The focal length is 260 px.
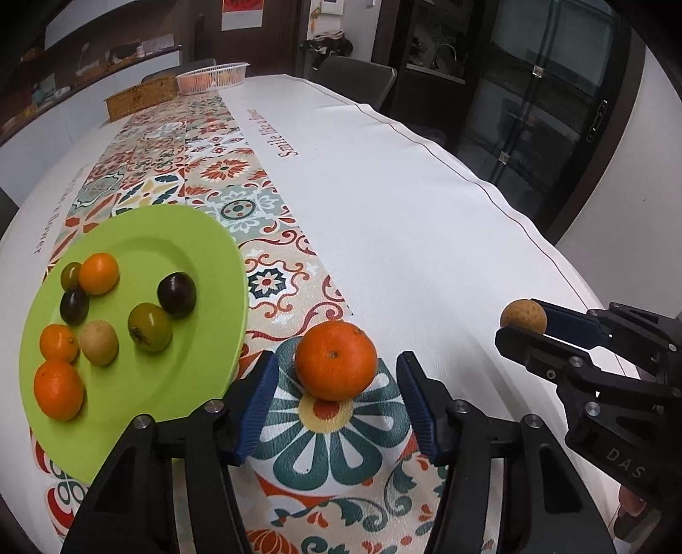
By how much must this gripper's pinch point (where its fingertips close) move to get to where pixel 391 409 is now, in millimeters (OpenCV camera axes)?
(30, 32, 3)

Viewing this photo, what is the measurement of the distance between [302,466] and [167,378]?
8.8cm

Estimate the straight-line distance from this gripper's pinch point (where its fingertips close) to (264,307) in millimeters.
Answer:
62

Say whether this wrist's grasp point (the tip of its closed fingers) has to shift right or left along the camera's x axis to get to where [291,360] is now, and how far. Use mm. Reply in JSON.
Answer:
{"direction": "left", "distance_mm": 26}

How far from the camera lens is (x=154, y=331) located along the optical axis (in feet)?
0.381

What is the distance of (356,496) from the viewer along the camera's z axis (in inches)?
4.04

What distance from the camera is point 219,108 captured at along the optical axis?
1.440ft

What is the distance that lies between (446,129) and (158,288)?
262.8 cm

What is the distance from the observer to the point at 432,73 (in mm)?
1467

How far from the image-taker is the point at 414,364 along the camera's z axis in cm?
10.0

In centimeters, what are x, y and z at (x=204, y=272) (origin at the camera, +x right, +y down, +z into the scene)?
(-8.7, -1.1, 15.5)

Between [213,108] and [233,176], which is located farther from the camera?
[213,108]

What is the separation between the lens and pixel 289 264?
18.6cm

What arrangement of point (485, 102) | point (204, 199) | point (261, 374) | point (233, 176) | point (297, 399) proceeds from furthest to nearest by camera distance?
1. point (485, 102)
2. point (233, 176)
3. point (204, 199)
4. point (297, 399)
5. point (261, 374)

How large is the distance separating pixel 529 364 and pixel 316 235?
17.5cm

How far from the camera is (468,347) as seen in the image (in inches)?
6.41

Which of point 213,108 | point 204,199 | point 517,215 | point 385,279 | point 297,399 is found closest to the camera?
point 297,399

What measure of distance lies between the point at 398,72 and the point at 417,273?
194.0 centimetres

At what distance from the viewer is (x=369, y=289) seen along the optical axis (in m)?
0.182

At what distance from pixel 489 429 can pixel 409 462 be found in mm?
76

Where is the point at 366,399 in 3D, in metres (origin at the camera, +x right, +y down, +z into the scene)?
(0.016, 0.060, 0.136)

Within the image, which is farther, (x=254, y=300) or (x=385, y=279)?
(x=385, y=279)

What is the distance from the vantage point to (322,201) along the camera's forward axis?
0.237 metres

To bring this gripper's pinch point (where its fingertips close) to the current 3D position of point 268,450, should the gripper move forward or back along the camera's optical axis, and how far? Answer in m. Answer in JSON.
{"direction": "back", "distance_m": 0.018}

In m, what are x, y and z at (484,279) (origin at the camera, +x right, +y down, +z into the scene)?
(0.128, -0.009, 0.204)

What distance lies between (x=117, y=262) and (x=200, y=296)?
0.088 m

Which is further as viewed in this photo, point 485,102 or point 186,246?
point 485,102
